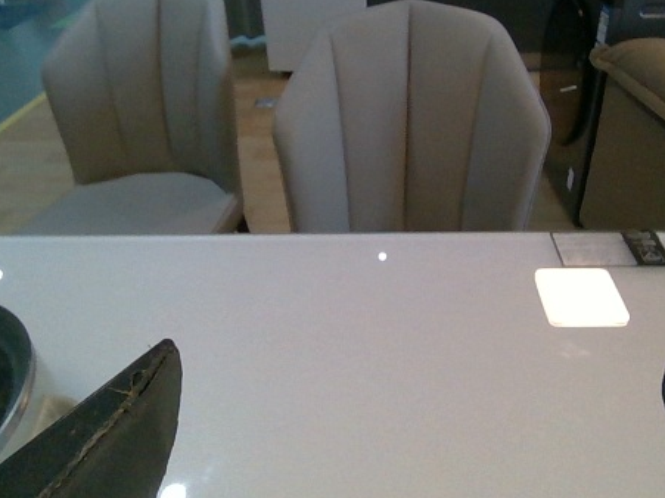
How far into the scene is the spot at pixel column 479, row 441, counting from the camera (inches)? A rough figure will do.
20
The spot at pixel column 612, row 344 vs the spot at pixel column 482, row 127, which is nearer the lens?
spot at pixel column 612, row 344
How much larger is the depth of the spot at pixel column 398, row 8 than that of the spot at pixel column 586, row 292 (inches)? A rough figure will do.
13
